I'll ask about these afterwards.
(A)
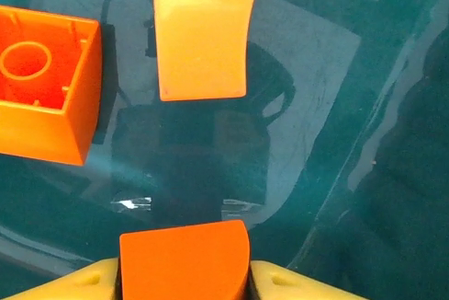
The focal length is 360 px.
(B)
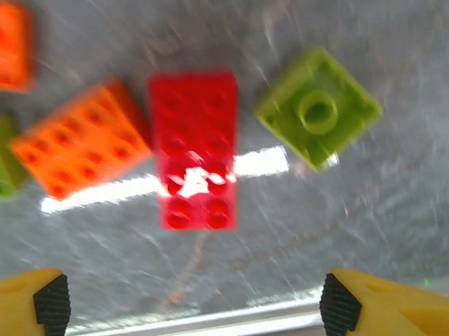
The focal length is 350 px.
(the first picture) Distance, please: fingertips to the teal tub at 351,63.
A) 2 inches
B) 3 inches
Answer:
B)
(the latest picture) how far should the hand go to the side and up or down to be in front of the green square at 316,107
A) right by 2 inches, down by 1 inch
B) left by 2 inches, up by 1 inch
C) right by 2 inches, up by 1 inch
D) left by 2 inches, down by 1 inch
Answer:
C)
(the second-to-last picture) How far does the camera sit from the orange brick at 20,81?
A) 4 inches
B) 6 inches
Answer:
A)
